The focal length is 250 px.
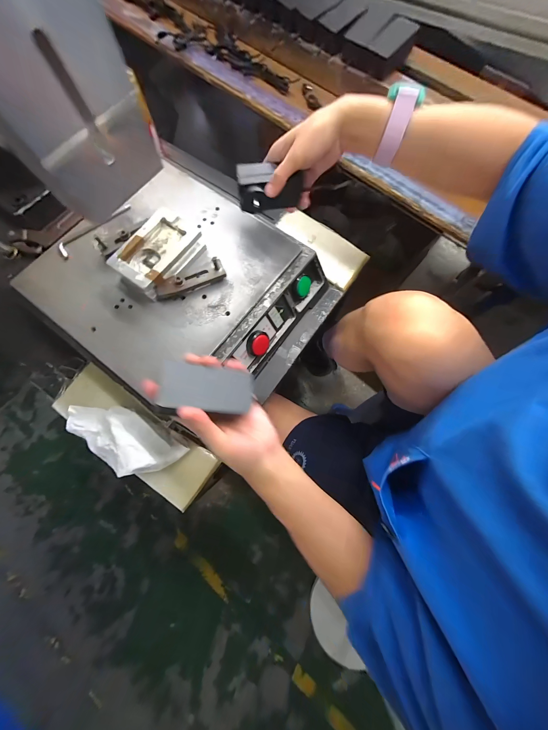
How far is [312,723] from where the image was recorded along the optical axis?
0.830m

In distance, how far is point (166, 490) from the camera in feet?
1.305

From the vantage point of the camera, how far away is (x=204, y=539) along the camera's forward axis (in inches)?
37.94

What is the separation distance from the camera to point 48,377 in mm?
445

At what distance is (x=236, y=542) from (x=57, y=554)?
0.637m

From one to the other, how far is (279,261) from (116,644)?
1344 mm

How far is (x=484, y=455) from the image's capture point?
0.191 meters

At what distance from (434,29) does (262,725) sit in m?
1.946

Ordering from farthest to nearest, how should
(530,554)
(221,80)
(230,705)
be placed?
(230,705) → (221,80) → (530,554)

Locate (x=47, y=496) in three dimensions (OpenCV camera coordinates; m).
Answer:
(-0.878, 0.509, 0.950)

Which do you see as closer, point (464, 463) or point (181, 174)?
point (464, 463)

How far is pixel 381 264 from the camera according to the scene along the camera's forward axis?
3.415 ft

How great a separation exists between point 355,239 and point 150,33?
2.674ft

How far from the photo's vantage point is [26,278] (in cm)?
40.0

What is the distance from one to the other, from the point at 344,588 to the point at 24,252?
0.691 metres

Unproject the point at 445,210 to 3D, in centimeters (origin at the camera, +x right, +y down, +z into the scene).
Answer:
(31.2, -28.1, 44.5)

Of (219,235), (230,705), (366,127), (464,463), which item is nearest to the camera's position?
(464,463)

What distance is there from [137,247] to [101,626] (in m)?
1.175

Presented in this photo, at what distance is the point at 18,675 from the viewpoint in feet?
2.566

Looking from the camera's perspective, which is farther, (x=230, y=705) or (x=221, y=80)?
(x=230, y=705)

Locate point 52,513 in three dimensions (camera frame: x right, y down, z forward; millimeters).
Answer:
(-838, 561, 929)

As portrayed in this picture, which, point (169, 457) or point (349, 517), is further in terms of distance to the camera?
point (169, 457)

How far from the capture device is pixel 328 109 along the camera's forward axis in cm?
30.3
